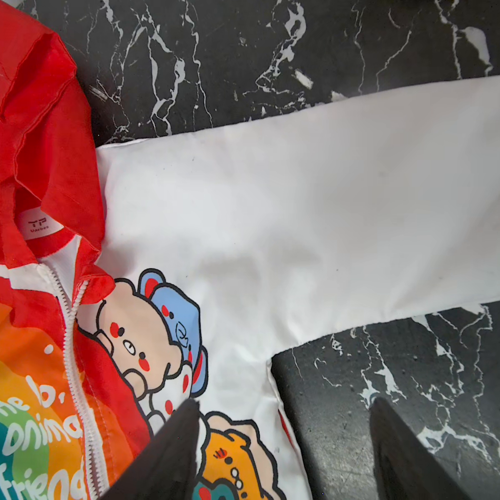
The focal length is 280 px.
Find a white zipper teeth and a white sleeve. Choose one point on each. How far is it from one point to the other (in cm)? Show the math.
White zipper teeth: pixel (93, 452), depth ≈ 23.6 cm
White sleeve: pixel (390, 205), depth ≈ 18.6 cm
Difference across the image ≈ 29.7 cm
Depth difference = 23.6 - 18.6 = 5.0 cm
Total distance = √(difference across the image² + depth difference²) = √(29.7² + 5.0²) = 30.1 cm
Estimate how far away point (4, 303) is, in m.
0.295
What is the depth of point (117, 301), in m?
0.246
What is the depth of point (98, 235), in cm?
23.9
